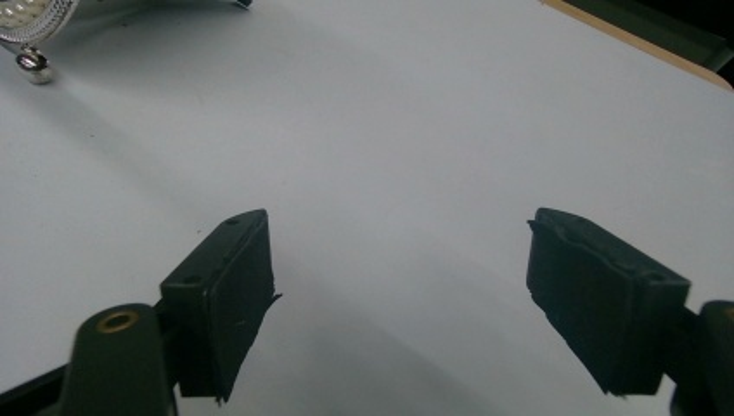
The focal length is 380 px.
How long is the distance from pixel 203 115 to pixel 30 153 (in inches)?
2.49

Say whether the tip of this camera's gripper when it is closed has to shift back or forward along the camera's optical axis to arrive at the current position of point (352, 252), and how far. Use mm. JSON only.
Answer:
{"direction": "forward", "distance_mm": 33}

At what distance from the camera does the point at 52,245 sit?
12.1 cm

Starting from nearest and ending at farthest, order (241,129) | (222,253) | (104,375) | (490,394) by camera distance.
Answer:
(104,375), (222,253), (490,394), (241,129)

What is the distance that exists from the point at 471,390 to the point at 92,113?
0.182 metres

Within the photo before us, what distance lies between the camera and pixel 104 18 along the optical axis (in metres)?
0.193

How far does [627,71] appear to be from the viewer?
1.008 ft

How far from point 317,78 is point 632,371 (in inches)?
7.25

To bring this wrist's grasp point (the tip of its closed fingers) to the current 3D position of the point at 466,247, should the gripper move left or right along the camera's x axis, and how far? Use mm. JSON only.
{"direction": "right", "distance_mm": 34}

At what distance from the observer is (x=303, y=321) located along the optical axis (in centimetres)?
12.5

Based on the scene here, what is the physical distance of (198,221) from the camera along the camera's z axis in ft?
0.451

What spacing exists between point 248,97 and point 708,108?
0.358 metres

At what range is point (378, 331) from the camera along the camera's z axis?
129 millimetres

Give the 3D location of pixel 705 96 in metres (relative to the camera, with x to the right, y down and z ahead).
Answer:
(0.289, -0.095, 0.318)

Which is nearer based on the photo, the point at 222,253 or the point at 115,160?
the point at 222,253

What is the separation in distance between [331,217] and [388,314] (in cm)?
4.4

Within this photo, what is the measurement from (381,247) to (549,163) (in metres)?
0.119

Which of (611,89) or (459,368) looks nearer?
(459,368)

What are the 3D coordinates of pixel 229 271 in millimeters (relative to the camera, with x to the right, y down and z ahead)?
(-26, 12, 70)

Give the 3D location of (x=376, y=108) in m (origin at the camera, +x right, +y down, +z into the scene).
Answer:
(0.005, -0.053, 0.200)

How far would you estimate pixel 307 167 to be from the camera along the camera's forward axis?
165mm

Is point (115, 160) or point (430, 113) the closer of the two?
point (115, 160)

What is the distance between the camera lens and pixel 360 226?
15.3cm

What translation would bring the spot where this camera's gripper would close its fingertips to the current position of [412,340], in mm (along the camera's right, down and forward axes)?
(7, 39, 18)

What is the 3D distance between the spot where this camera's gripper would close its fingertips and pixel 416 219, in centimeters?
5.1

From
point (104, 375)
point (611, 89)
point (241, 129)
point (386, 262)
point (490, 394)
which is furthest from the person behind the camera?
point (611, 89)

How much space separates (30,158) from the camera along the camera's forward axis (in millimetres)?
137
